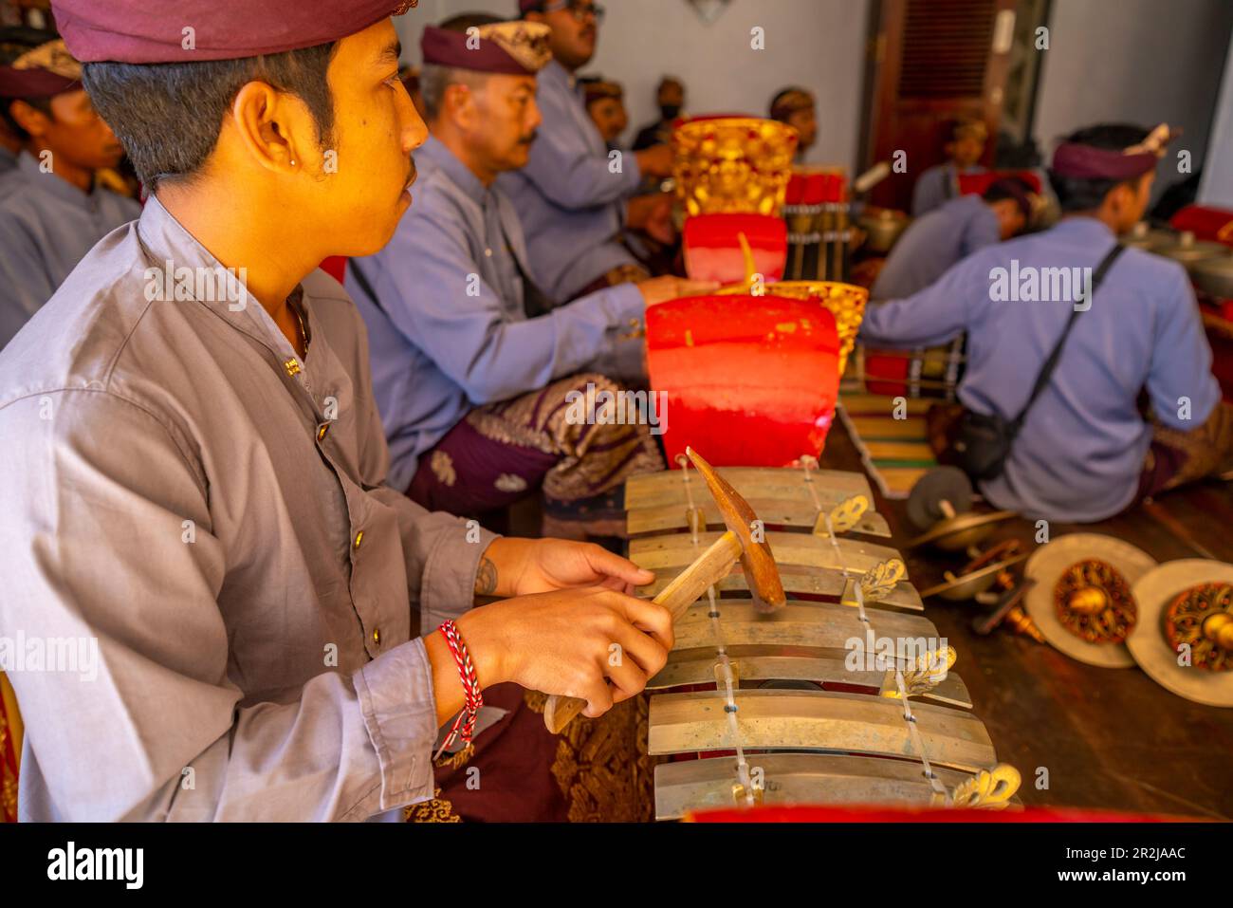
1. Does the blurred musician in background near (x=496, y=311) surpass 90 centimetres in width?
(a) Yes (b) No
b
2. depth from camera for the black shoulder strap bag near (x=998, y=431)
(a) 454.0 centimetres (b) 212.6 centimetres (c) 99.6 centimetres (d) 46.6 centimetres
b
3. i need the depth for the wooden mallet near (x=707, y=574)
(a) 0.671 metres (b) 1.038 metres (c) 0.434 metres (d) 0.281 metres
b
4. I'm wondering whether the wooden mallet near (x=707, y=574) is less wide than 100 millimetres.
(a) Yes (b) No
b
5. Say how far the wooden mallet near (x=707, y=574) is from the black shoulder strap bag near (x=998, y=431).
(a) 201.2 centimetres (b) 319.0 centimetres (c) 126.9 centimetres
c
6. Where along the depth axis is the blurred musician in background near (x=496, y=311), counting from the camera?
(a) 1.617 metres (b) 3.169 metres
a
